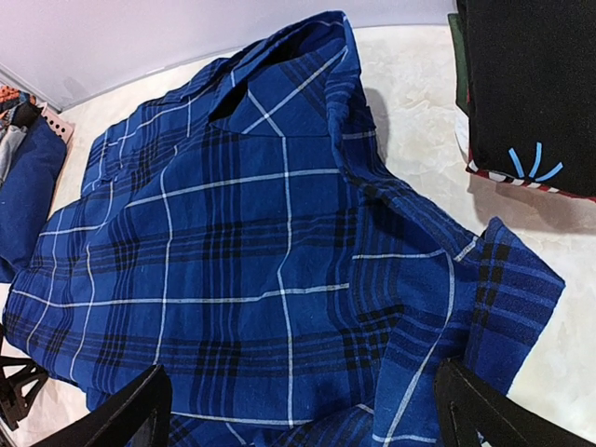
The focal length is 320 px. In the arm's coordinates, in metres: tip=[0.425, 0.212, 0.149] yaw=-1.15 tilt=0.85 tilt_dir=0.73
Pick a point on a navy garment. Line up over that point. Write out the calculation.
Navy garment: pixel (243, 249)
Where the gripper would land: (366, 357)
Error right in the image ~ -0.098 m
Error up in the image ~ 0.093 m
Image right, in the arm's axes = (cos(yaw), sin(yaw)) = (cos(-1.15), sin(-1.15)) = (0.408, -0.913)
Image up, in the arm's axes = (-sin(yaw), cos(yaw)) = (0.913, 0.408)
Move = error right * image right + error up * image up = -0.098 * (0.408, -0.913) + 0.093 * (0.913, 0.408) = (0.045, 0.127) m
Goal = tip + move = (0.425, 0.212) + (0.045, 0.127) = (0.470, 0.339) m
Length of the move = sqrt(0.045**2 + 0.127**2) = 0.135 m
Lined up before moving (within 0.02 m)? 0.135 >= 0.02, so no
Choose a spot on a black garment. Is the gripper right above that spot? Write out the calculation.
Black garment: pixel (531, 47)
Where the gripper would land: (366, 357)
Error right in the image ~ 0.142 m
Error up in the image ~ 0.165 m
Image right, in the arm's axes = (cos(yaw), sin(yaw)) = (cos(-1.15), sin(-1.15)) = (0.408, -0.913)
Image up, in the arm's axes = (-sin(yaw), cos(yaw)) = (0.913, 0.408)
Move = error right * image right + error up * image up = 0.142 * (0.408, -0.913) + 0.165 * (0.913, 0.408) = (0.209, -0.062) m
Goal = tip + move = (0.425, 0.212) + (0.209, -0.062) = (0.634, 0.150) m
Length of the move = sqrt(0.209**2 + (-0.062)**2) = 0.218 m
Lined up (within 0.02 m)? 0.218 >= 0.02, so no
